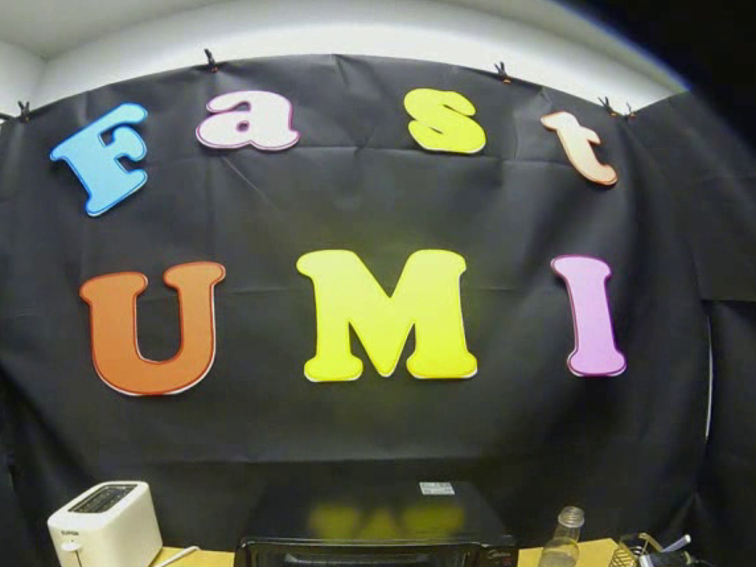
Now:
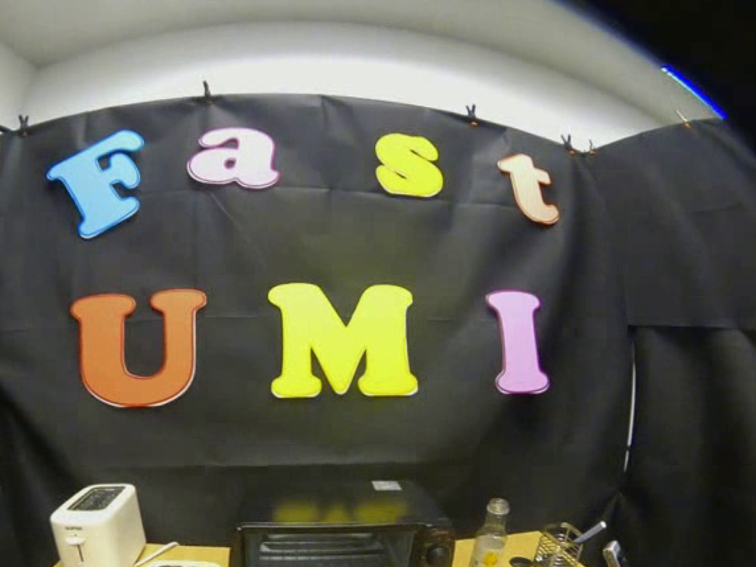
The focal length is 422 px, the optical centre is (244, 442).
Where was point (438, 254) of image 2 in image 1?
[490, 215]
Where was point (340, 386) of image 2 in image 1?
[385, 367]
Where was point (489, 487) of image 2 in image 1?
[561, 489]
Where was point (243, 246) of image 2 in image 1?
[265, 213]
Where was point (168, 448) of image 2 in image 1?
[189, 441]
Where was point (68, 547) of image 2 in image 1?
[66, 554]
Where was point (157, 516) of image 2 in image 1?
[176, 517]
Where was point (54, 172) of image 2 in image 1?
[57, 152]
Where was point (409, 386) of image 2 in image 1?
[466, 367]
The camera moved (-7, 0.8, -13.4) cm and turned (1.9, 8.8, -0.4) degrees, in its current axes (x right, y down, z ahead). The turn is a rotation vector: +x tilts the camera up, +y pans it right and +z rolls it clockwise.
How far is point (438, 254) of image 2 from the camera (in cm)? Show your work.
Same point in image 1: (490, 215)
Lens distortion: too large to triangulate
Depth by eye: about 93.4 cm
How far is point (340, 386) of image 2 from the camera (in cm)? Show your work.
Same point in image 1: (385, 367)
Lens distortion: too large to triangulate
Depth by eye: about 99.8 cm
